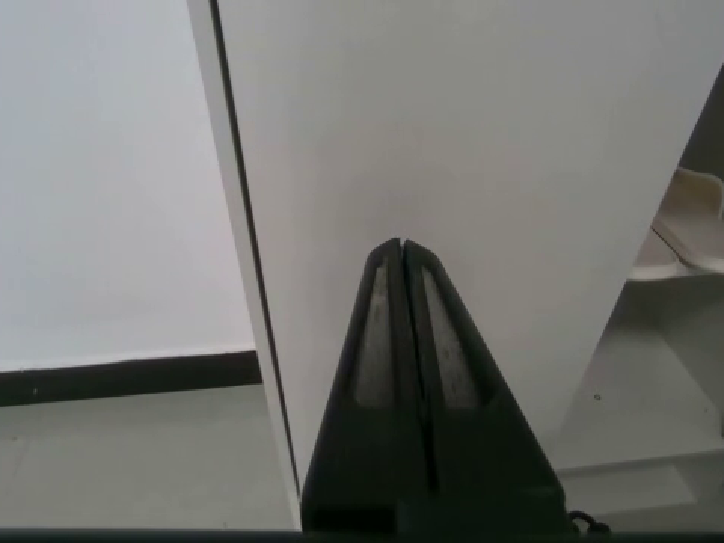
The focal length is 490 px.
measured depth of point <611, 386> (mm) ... 542
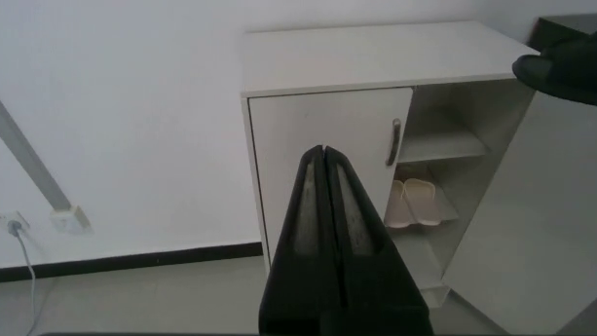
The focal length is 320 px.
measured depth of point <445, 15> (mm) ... 641
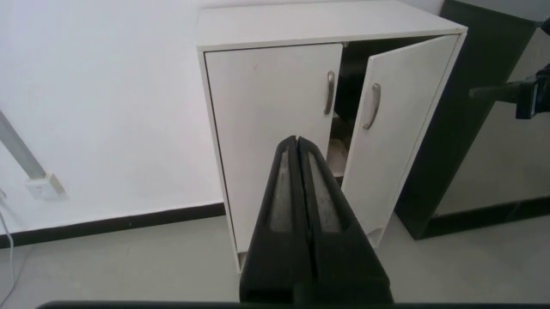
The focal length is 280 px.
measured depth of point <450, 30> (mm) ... 484
